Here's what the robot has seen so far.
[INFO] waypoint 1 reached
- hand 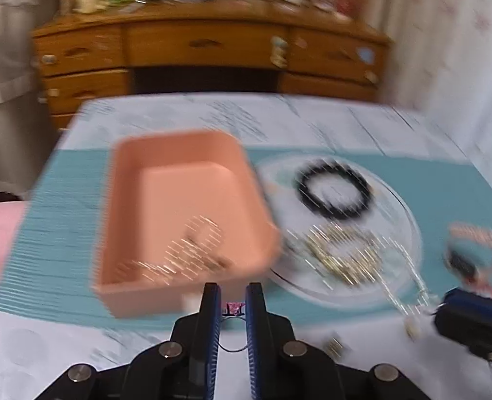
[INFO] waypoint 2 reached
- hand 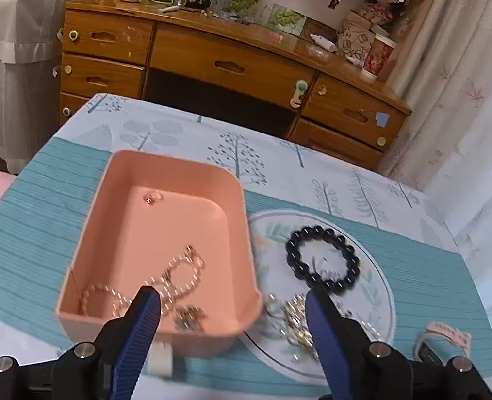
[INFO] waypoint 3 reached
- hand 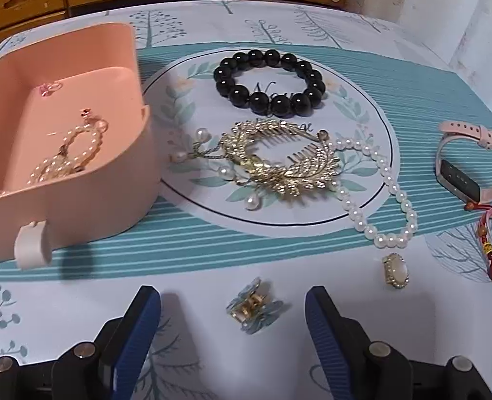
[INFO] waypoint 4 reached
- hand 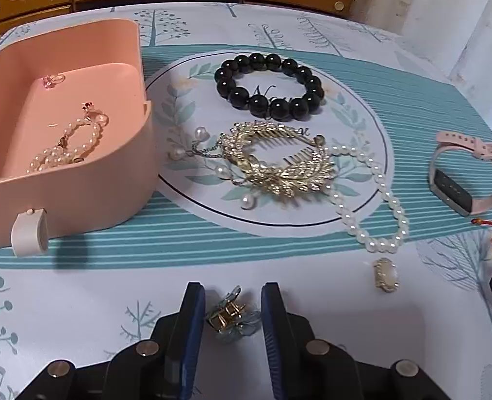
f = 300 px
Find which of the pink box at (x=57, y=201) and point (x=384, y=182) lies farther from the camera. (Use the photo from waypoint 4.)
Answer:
Point (x=384, y=182).
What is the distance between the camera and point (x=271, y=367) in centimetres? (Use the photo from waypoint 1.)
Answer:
7.4 centimeters.
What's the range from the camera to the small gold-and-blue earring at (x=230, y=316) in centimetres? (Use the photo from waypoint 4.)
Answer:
12.4 centimeters.
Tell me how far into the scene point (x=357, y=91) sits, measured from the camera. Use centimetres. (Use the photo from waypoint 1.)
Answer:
93.1 centimeters.
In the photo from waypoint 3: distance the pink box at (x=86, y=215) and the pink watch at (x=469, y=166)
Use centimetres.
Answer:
29.2 centimeters.
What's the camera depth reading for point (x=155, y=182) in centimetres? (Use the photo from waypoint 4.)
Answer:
16.0 centimeters.
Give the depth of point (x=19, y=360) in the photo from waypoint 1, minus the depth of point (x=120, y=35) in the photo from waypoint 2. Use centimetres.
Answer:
-60.6 centimeters.
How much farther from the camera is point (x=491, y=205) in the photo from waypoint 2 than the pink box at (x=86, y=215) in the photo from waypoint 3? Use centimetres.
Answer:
37.6 centimeters.
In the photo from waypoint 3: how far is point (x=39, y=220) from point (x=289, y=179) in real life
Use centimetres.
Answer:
12.8 centimeters.
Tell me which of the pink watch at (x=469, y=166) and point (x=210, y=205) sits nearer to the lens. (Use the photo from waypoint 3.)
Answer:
Point (x=210, y=205).
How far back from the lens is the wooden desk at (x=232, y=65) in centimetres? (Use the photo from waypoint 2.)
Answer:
82.5 centimeters.
